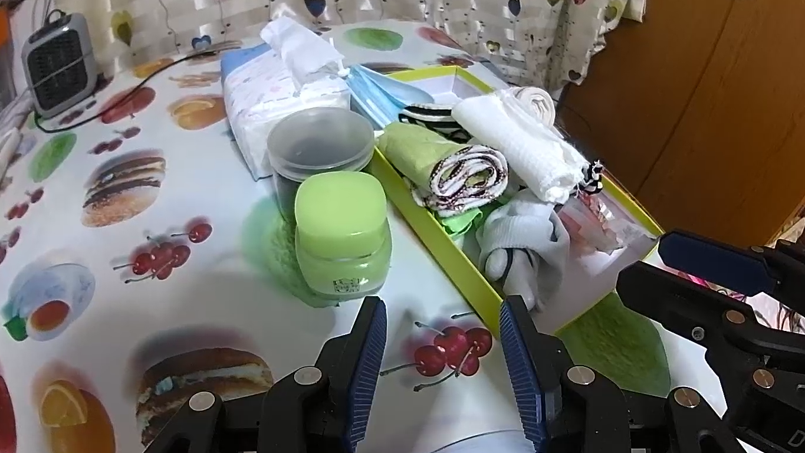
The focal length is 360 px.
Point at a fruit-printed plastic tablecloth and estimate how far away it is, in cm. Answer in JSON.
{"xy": [165, 260], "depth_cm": 19.4}
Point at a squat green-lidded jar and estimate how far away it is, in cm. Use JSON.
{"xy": [342, 236], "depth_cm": 16.5}
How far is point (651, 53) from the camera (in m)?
0.794
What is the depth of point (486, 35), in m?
0.828
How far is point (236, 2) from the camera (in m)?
0.496
